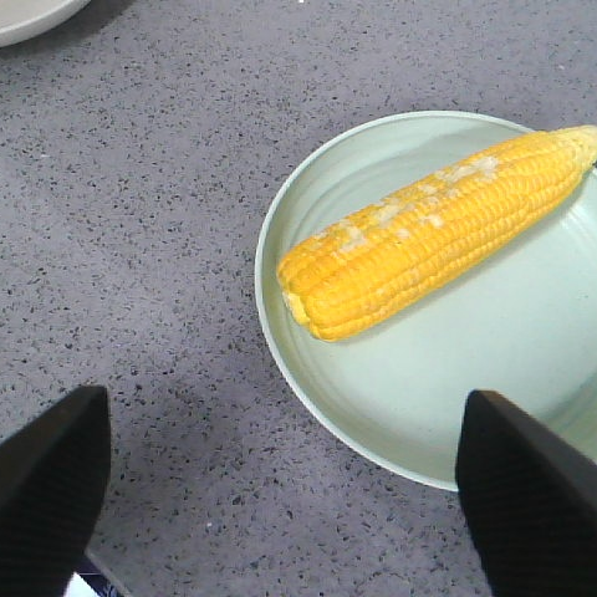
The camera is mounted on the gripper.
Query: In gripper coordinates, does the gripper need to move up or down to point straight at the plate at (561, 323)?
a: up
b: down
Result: b
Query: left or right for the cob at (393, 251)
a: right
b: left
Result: a
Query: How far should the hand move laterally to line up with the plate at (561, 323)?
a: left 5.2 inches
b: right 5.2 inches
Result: b
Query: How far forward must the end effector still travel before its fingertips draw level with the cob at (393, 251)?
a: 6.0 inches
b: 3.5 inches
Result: a
